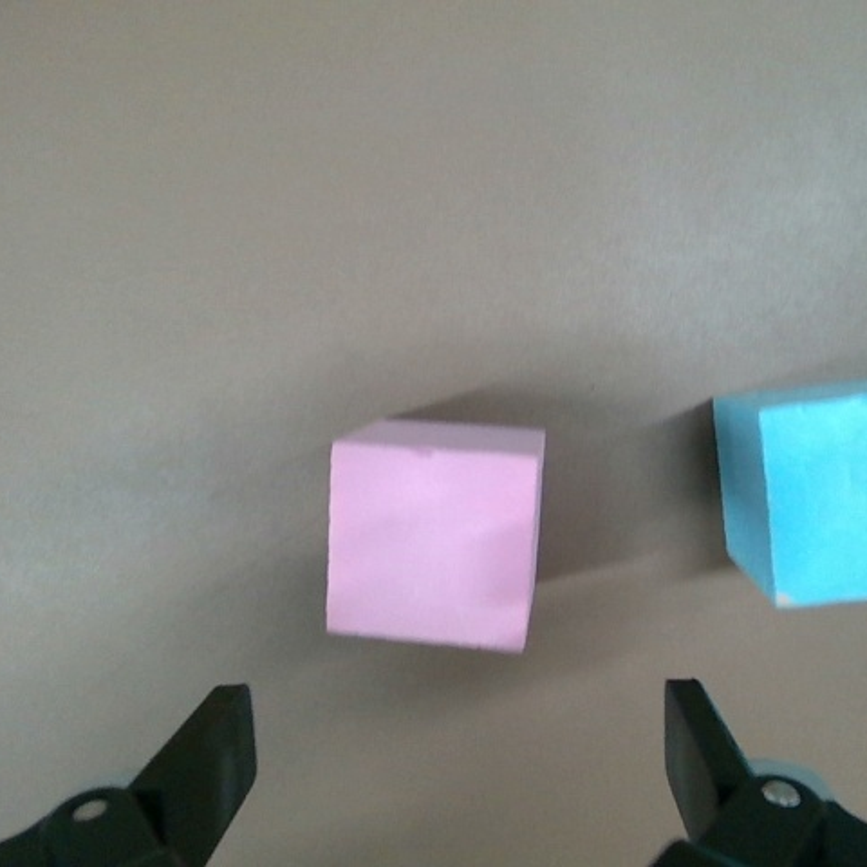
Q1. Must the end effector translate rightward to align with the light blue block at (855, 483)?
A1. Yes.

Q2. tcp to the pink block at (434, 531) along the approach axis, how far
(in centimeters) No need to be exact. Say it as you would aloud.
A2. Five centimetres.

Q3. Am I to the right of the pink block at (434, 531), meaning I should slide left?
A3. Yes.

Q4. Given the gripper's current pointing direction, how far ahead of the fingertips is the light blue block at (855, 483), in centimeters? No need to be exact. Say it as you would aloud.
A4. Four centimetres.

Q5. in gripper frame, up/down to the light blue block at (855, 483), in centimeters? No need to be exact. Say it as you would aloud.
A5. Up: four centimetres.

